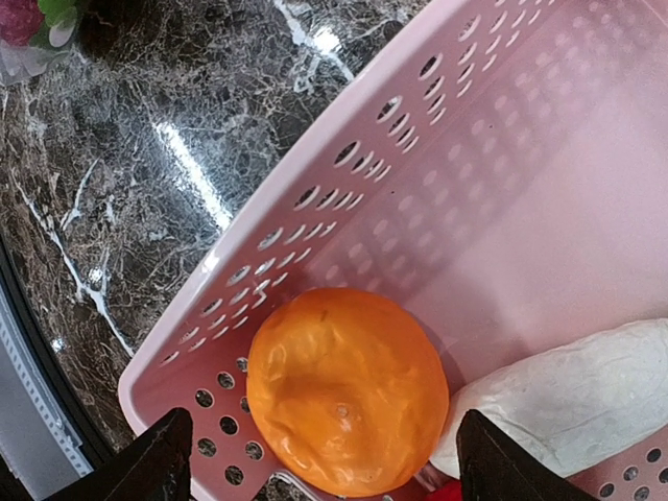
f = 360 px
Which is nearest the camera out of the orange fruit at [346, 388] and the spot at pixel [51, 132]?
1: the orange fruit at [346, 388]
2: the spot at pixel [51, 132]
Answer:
1
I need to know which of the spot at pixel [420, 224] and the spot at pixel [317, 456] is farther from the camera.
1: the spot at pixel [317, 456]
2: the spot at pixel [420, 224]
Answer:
2
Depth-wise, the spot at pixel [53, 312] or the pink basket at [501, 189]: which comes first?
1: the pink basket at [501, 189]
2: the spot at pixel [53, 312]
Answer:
1
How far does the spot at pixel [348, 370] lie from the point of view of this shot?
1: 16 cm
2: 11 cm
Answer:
2
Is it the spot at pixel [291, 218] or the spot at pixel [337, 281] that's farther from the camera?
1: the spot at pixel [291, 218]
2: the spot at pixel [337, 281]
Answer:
2
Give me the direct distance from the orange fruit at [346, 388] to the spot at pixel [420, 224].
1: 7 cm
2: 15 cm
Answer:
1
